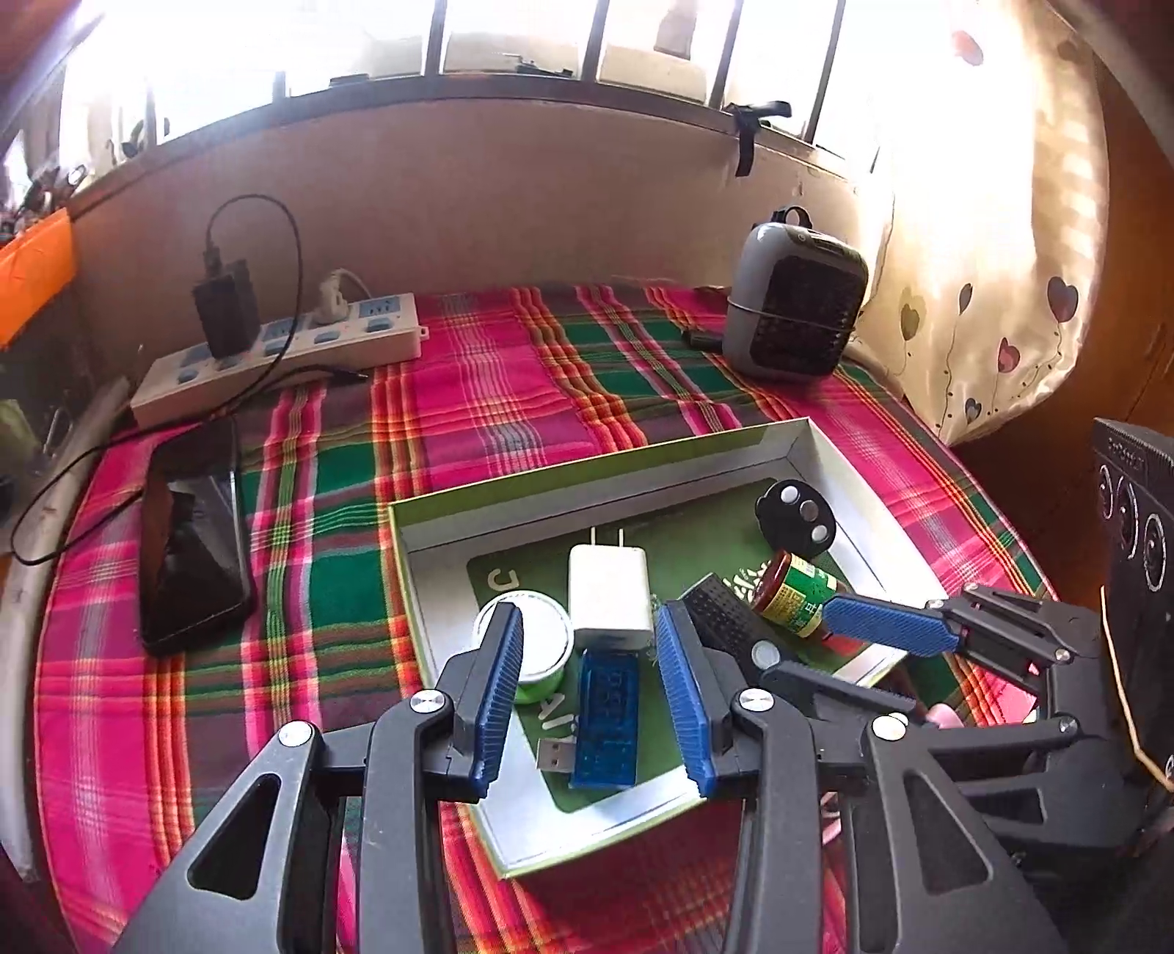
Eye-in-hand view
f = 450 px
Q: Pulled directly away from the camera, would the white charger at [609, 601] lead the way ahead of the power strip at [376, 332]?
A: no
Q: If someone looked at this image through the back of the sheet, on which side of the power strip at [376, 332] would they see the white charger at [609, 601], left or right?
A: left
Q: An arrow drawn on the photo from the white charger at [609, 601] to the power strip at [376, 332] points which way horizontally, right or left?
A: left
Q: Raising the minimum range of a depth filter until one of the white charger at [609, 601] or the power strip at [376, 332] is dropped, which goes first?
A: the white charger
